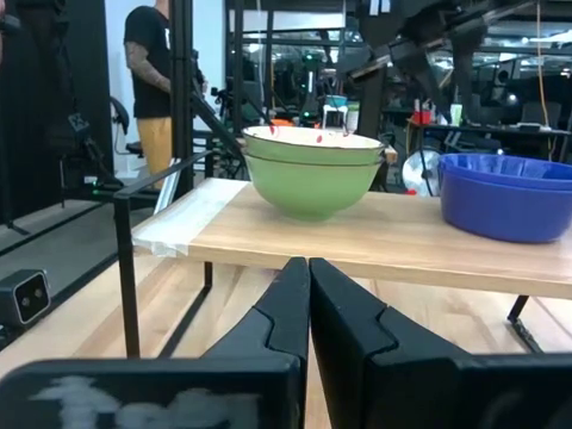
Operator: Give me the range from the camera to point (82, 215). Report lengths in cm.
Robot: Close to 233.6 cm.
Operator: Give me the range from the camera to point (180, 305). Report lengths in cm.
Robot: Maybe 45.8 cm.
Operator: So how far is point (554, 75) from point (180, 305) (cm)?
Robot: Around 371.8 cm, point to point.
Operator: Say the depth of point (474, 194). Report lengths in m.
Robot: Its depth is about 0.312 m.
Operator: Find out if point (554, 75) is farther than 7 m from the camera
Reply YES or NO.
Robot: NO
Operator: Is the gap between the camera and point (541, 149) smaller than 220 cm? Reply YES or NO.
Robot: NO
